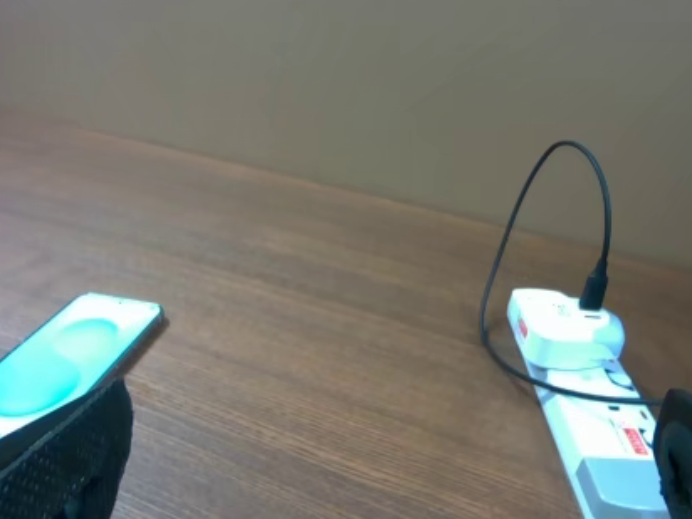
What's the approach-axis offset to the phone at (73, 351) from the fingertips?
about 20.9 cm
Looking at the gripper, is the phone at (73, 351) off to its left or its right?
left
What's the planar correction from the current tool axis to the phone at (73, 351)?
left by 21.0 cm, then down by 15.5 cm
